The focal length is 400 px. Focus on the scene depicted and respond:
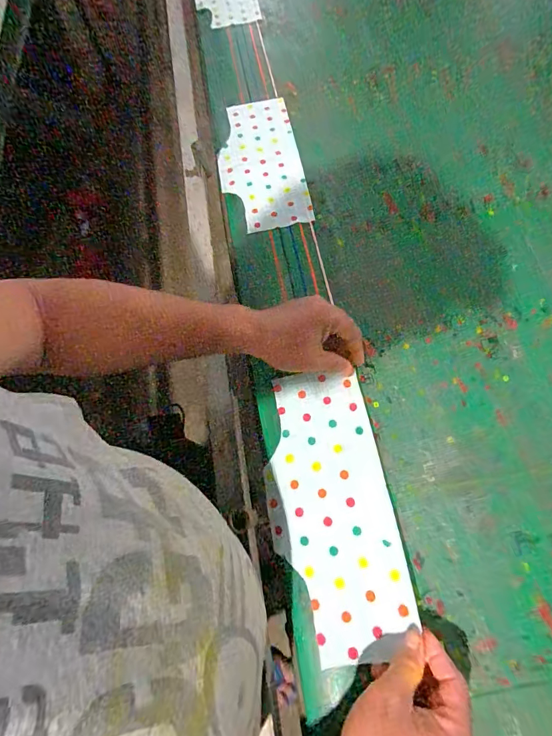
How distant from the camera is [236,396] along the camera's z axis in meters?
0.492

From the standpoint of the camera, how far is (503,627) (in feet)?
1.392

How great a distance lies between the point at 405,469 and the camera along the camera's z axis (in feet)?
1.557

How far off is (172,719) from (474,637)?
0.992ft

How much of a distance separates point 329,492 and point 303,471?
3.6 centimetres

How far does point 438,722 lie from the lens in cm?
33.9

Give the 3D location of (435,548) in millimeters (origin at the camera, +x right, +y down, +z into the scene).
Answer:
(168, 182, 446)

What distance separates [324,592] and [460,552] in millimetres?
146

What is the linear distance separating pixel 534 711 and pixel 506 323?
38.6cm

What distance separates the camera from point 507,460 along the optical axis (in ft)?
1.551

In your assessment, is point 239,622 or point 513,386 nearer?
point 239,622

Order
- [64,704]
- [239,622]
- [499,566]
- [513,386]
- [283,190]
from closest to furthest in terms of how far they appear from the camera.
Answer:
[64,704] → [239,622] → [499,566] → [513,386] → [283,190]

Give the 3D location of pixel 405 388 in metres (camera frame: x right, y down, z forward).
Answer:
(0.160, 0.021, 0.498)

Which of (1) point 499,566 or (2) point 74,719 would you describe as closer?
(2) point 74,719

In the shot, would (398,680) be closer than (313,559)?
Yes

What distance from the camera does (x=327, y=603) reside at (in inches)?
17.22

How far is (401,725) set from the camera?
34.0 centimetres

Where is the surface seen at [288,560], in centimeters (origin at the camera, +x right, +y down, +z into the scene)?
(1.5, 19.6, 45.5)

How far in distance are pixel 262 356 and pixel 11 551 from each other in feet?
1.004

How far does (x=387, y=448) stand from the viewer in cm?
48.1

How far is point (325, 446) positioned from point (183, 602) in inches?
9.21

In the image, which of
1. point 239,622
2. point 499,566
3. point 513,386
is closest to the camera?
point 239,622

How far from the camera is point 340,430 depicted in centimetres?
48.8
